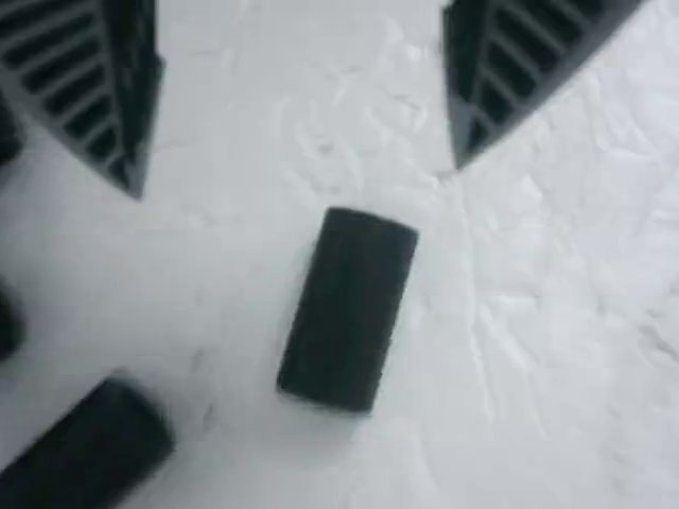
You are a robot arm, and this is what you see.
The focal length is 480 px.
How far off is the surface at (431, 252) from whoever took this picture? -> 18.3 centimeters.
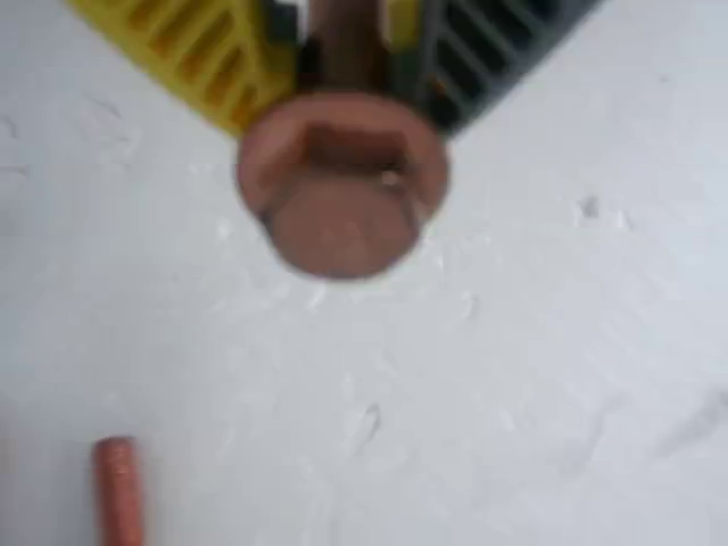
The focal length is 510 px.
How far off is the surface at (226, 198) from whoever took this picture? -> 25.2 centimeters.
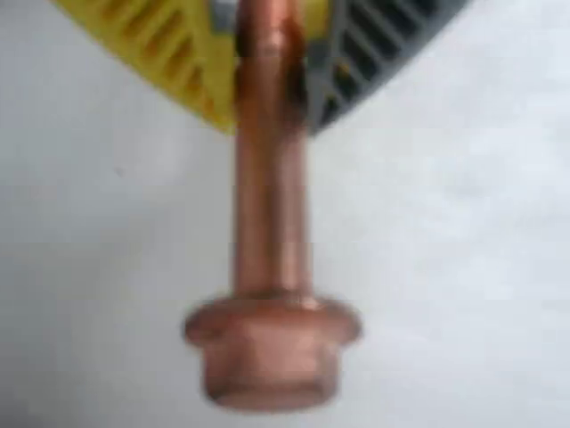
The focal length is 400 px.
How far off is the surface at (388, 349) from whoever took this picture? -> 18.6 centimeters.
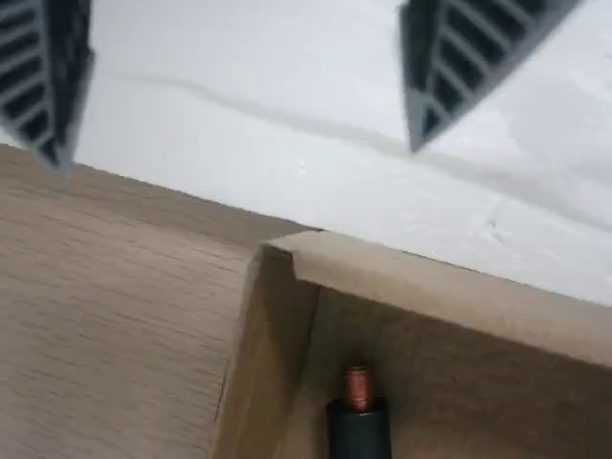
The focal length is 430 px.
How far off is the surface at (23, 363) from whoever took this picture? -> 22.3 centimeters.
